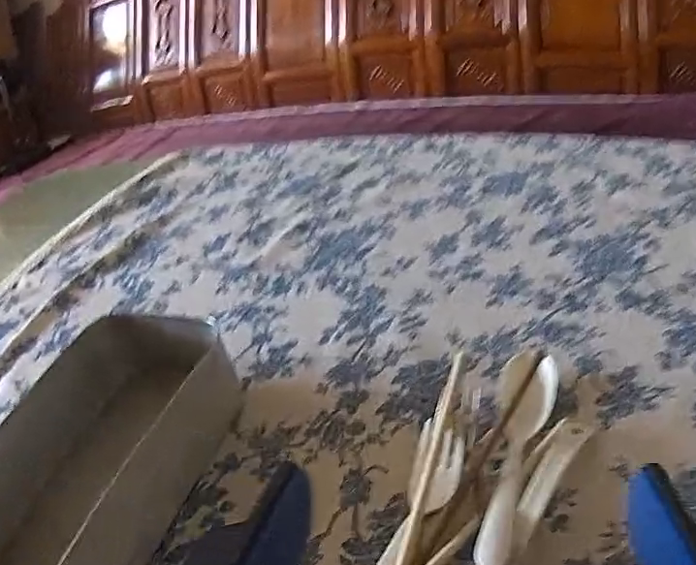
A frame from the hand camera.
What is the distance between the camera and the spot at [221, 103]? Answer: 161.5 cm
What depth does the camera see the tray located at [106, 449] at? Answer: 36.4 cm
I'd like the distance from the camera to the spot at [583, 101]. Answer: 115.3 cm
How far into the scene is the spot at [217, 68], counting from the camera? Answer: 158.6 cm
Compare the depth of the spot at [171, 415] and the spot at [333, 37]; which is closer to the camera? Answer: the spot at [171, 415]
